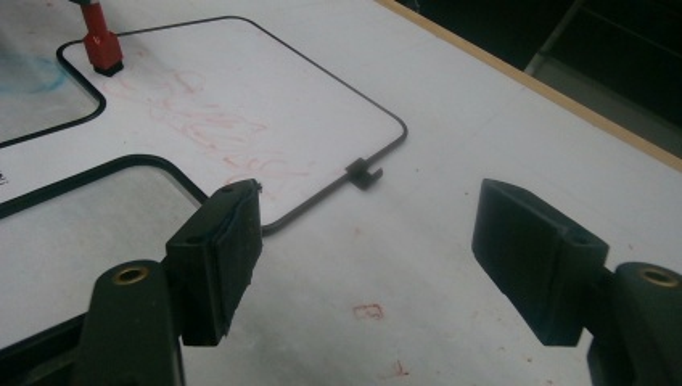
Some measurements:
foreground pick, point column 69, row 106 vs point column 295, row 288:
Point column 295, row 288
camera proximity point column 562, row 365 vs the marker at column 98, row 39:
Point column 562, row 365
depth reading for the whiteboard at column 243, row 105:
0.237 m
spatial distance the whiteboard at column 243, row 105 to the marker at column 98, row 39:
0.089 m
